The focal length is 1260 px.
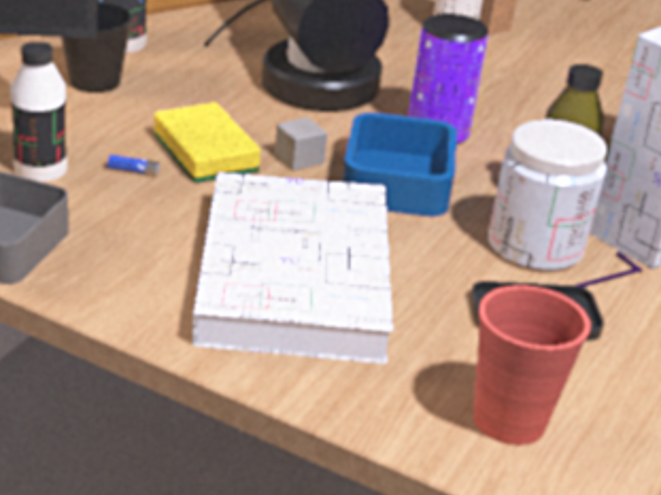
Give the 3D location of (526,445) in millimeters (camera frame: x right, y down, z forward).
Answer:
(141, 145, 941)

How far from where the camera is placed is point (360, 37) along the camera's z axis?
134.2 centimetres

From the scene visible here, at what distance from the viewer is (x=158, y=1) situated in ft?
5.183

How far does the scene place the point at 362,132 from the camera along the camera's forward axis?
1287 millimetres

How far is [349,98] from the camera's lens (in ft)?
4.481

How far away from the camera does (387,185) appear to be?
46.86 inches

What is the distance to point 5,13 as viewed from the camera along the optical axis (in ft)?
3.890

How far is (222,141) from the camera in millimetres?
1238

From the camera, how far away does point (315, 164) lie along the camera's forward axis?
1.266 metres

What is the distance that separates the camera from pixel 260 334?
99.5 centimetres
